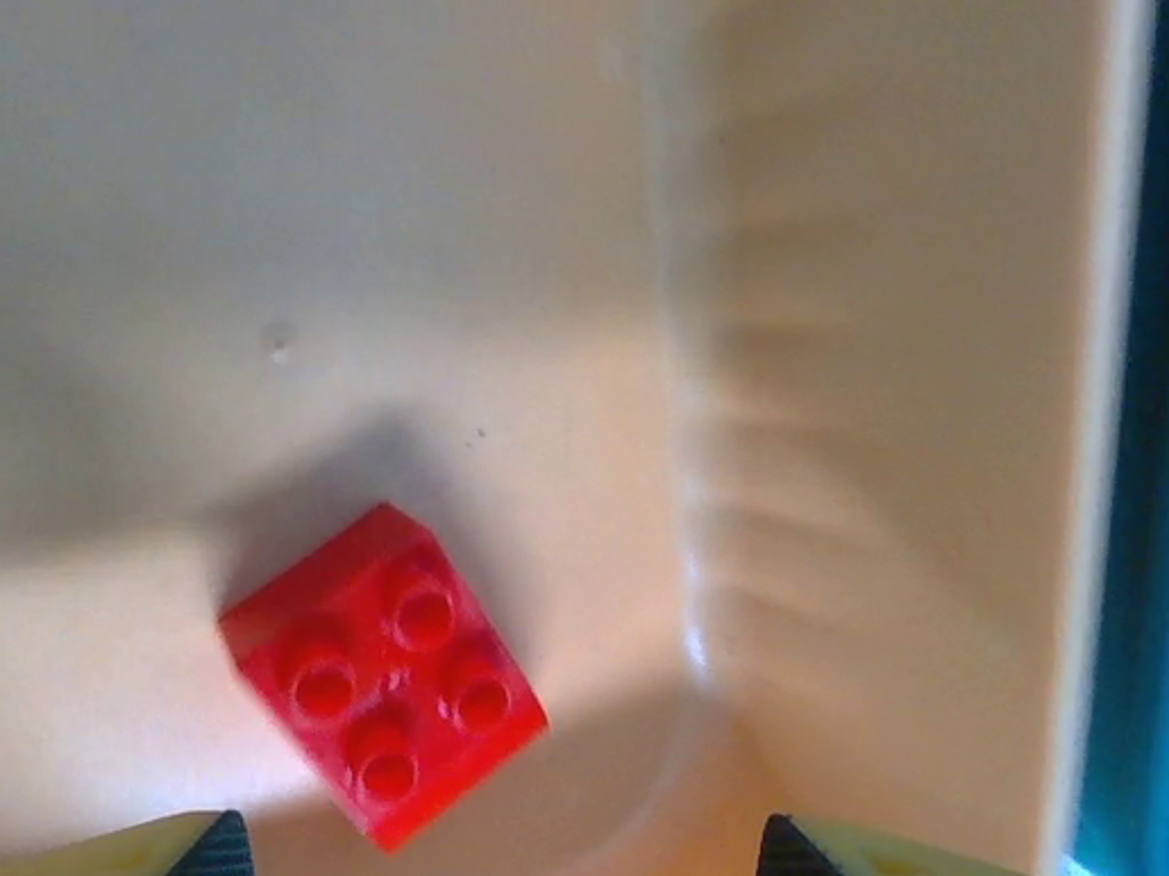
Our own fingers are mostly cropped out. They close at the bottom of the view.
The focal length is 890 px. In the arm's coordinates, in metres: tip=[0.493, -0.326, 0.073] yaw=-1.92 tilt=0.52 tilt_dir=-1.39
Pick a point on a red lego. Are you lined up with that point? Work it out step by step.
Red lego: at (384, 672)
Going straight down, the gripper lands at: (399, 733)
Offset right in the image ≈ -0.001 m
Offset up in the image ≈ 0.009 m
Image right, in the arm's axes = (cos(yaw), sin(yaw)) = (cos(-1.92), sin(-1.92)) = (-0.342, -0.940)
Image up, in the arm's axes = (-sin(yaw), cos(yaw)) = (0.940, -0.342)
Move = offset right × image right + offset up × image up = -0.001 × (-0.342, -0.940) + 0.009 × (0.940, -0.342) = (0.009, -0.002) m
Target = tip + move = (0.493, -0.326) + (0.009, -0.002) = (0.502, -0.328) m
Distance to move = √(0.009² + (-0.002)²) = 0.009 m
Lined up (within 0.02 m)? 0.009 < 0.02, so yes
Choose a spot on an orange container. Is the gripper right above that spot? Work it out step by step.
Orange container: at (856, 445)
Going straight down, the gripper lands at: (399, 733)
Offset right in the image ≈ 0.067 m
Offset up in the image ≈ 0.038 m
Image right, in the arm's axes = (cos(yaw), sin(yaw)) = (cos(-1.92), sin(-1.92)) = (-0.342, -0.940)
Image up, in the arm's axes = (-sin(yaw), cos(yaw)) = (0.940, -0.342)
Move = offset right × image right + offset up × image up = 0.067 × (-0.342, -0.940) + 0.038 × (0.940, -0.342) = (0.013, -0.076) m
Target = tip + move = (0.493, -0.326) + (0.013, -0.076) = (0.506, -0.402) m
Distance to move = √(0.013² + (-0.076)²) = 0.077 m
Lined up (within 0.02 m)? 0.077 ≥ 0.02, so no
